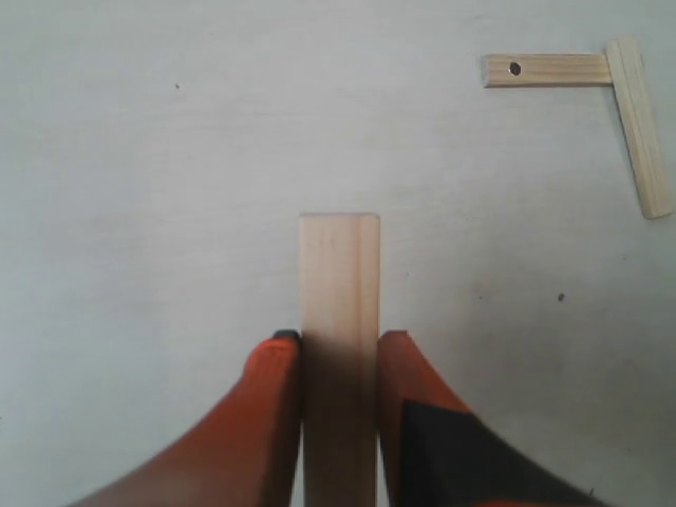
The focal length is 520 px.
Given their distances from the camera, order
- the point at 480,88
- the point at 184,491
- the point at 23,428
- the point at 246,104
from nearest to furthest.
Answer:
the point at 184,491 → the point at 23,428 → the point at 246,104 → the point at 480,88

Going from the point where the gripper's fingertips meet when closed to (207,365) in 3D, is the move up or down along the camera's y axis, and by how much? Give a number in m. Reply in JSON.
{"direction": "down", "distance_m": 0.033}

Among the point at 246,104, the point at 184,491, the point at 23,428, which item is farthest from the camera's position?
the point at 246,104

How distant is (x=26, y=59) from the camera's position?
24.7 centimetres

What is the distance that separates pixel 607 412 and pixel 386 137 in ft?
0.676

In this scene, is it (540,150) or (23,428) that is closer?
(23,428)

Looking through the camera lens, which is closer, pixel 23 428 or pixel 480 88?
pixel 23 428

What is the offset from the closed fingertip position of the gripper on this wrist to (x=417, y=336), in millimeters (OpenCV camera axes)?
(42, 26, 162)

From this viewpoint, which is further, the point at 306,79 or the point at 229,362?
the point at 306,79

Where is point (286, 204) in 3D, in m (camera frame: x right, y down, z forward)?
(-0.026, -0.013, 0.271)

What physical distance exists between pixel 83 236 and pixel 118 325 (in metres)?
0.045

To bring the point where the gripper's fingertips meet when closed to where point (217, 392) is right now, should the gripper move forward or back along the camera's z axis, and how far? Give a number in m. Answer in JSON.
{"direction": "forward", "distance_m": 0.130}

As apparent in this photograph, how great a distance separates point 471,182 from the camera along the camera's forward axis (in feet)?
0.993

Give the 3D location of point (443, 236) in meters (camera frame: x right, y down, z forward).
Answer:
(0.060, 0.003, 0.293)

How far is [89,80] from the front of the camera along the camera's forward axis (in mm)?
253

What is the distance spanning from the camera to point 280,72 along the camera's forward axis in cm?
28.0

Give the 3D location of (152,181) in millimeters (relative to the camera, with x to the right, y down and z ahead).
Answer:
(-90, -24, 255)

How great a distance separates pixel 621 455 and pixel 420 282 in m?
0.159

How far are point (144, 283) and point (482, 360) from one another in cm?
18.3

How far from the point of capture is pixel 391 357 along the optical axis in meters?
0.103

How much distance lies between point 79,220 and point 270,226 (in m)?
0.089

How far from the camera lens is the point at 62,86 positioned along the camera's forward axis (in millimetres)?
250

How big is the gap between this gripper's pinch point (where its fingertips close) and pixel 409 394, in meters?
0.034

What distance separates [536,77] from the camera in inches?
12.46

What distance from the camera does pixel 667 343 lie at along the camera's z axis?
325 millimetres

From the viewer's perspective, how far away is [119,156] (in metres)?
0.252

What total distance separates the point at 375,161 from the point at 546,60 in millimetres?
129
